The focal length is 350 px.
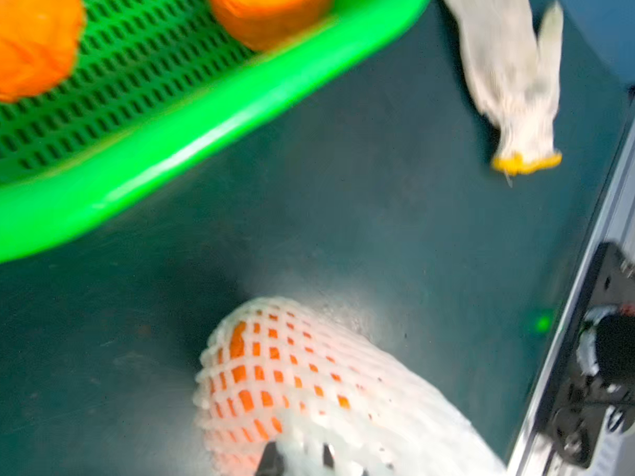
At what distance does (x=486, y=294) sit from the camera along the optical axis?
29.1 cm

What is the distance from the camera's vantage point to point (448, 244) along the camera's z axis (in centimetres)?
27.6

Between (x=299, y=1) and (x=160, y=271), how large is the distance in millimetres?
146

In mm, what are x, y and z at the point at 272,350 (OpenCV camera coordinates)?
(-16, 37, 121)

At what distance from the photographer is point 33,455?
5.96 inches

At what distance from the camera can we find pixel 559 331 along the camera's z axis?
32.4 cm

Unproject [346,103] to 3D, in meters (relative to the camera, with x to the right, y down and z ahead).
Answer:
(0.019, -0.086, 0.243)

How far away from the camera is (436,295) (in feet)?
0.877

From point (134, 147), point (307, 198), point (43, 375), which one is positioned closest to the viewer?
point (134, 147)

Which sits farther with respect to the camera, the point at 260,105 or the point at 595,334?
the point at 595,334

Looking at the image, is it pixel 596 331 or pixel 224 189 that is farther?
pixel 596 331

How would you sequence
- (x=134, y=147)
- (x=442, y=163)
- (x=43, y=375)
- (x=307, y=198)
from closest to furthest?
(x=134, y=147)
(x=43, y=375)
(x=307, y=198)
(x=442, y=163)

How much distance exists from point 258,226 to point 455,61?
211mm

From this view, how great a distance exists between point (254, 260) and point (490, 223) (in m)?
0.203

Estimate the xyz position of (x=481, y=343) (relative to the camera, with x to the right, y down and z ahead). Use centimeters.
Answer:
(12.8, 7.8, 28.5)

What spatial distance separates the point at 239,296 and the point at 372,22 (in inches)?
5.60

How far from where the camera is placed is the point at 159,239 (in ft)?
0.599

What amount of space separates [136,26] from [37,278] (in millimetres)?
128

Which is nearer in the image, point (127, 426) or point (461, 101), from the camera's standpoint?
point (127, 426)

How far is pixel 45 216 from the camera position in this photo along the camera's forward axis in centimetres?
8.6

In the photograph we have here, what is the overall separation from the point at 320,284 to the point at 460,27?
0.225 metres

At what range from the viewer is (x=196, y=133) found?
4.10 inches

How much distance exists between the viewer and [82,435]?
0.161m
